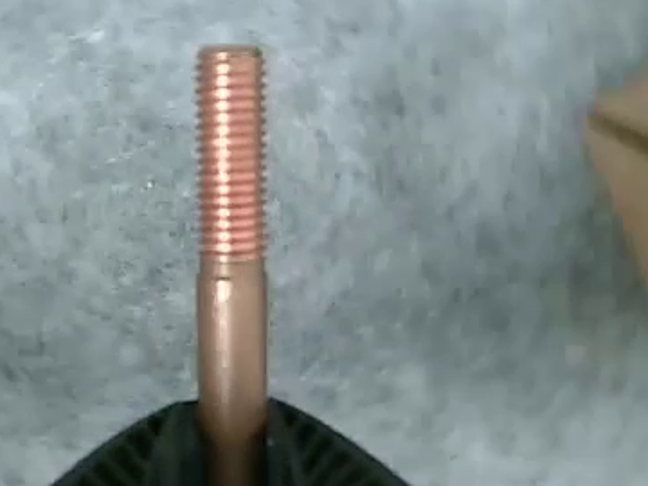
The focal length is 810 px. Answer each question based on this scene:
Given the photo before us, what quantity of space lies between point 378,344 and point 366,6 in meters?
0.092

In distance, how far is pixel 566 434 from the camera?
0.255m

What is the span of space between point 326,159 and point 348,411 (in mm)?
78

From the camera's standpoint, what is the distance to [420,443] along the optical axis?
0.813 feet

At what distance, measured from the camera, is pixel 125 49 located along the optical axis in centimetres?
18.9

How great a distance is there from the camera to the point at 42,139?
19.4 centimetres

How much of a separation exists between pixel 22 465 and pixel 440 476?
127 millimetres

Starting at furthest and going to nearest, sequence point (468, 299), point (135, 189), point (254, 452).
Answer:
point (468, 299) → point (135, 189) → point (254, 452)

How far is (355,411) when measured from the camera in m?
0.239

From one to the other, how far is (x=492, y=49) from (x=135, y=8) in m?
0.086

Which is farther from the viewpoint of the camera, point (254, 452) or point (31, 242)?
point (31, 242)

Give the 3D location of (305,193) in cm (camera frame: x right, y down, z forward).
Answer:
(-0.5, -1.3, 21.0)

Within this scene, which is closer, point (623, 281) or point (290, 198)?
point (290, 198)

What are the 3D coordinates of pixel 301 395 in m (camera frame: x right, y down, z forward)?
(-0.007, 0.044, 0.234)

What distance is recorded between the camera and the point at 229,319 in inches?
4.44

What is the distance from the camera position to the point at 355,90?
20.2 centimetres

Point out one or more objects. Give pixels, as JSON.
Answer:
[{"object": "copper bolt", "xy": [227, 290]}]

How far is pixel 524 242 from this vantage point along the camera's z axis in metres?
0.226
